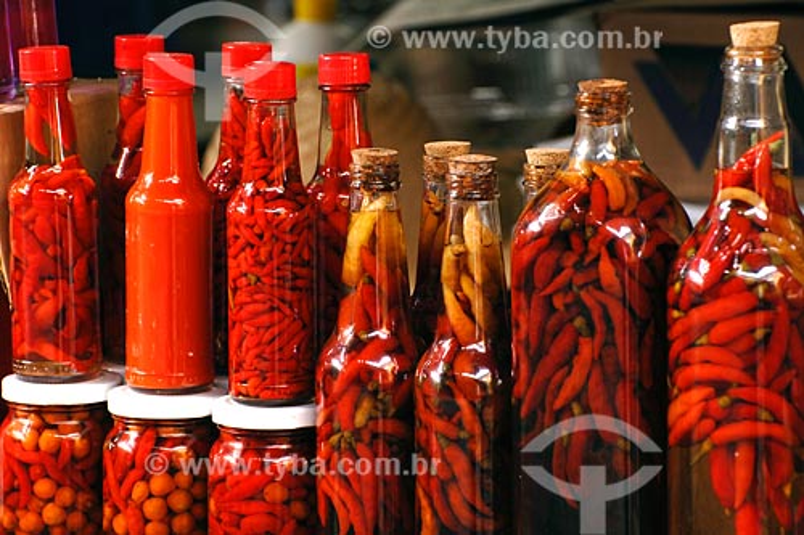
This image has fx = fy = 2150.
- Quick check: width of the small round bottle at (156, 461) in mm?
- approx. 57 mm
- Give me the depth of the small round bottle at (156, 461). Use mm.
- approx. 1173 mm
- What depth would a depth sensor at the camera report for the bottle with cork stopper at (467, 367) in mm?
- approx. 1082 mm
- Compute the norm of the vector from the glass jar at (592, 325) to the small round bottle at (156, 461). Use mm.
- approx. 267 mm
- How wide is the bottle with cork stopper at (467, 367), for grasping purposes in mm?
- approx. 46 mm
